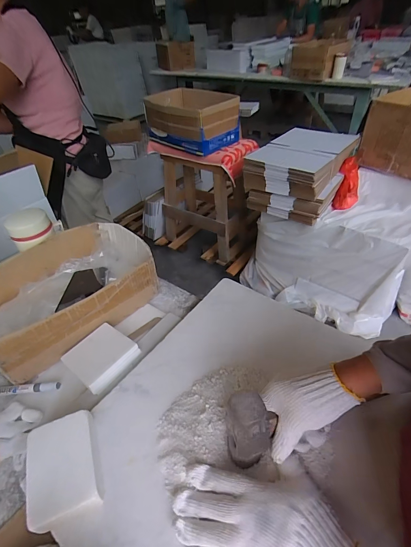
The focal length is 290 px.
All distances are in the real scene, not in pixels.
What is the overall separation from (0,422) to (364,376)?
50.7 cm

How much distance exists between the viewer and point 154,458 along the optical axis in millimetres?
387

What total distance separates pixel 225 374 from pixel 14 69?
1.073 meters

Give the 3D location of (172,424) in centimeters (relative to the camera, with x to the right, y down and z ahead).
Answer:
(-4.6, 21.1, 40.9)

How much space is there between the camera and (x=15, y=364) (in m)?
0.494

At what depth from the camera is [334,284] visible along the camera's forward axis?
135.8 centimetres

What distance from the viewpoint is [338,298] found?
137.4 centimetres

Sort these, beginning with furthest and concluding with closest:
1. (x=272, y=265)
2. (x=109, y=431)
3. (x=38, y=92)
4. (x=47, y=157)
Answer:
(x=272, y=265), (x=38, y=92), (x=47, y=157), (x=109, y=431)

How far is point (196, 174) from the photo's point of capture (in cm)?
195.0

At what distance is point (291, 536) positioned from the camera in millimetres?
290

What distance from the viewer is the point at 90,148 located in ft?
3.683

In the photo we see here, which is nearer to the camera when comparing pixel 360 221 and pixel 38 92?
pixel 38 92

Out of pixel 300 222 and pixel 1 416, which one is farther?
pixel 300 222

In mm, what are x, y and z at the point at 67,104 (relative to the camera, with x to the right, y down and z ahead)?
(-472, -578, 1005)

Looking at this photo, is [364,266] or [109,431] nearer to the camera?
[109,431]

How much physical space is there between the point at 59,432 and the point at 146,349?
0.188 metres

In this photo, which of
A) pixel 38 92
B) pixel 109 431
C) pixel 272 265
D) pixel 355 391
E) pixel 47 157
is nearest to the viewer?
pixel 355 391

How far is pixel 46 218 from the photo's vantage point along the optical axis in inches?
26.52

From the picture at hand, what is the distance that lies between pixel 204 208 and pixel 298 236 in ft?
3.178

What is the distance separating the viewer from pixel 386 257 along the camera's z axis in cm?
113.6

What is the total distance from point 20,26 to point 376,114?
131.4cm

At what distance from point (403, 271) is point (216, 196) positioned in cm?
94.5

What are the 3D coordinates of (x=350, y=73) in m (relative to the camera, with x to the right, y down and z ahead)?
(1.087, -1.496, 2.196)
